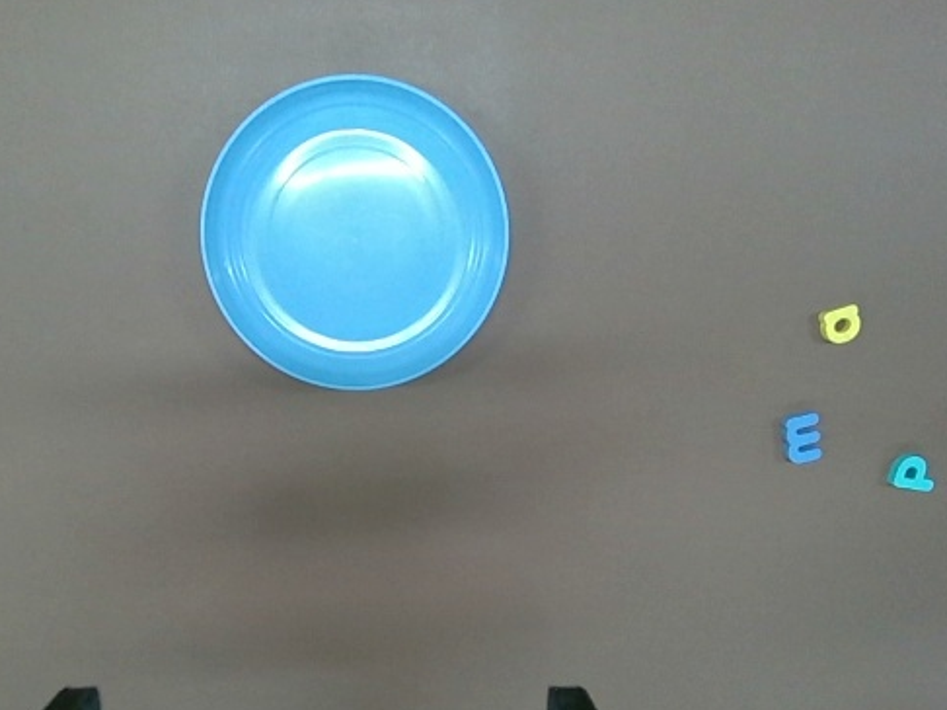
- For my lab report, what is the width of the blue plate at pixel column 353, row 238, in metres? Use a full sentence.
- The physical width of the blue plate at pixel column 353, row 238 comes out to 0.197 metres.
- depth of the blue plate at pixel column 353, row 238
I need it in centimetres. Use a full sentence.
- The distance from the camera to the blue plate at pixel column 353, row 238 is 50.1 centimetres.
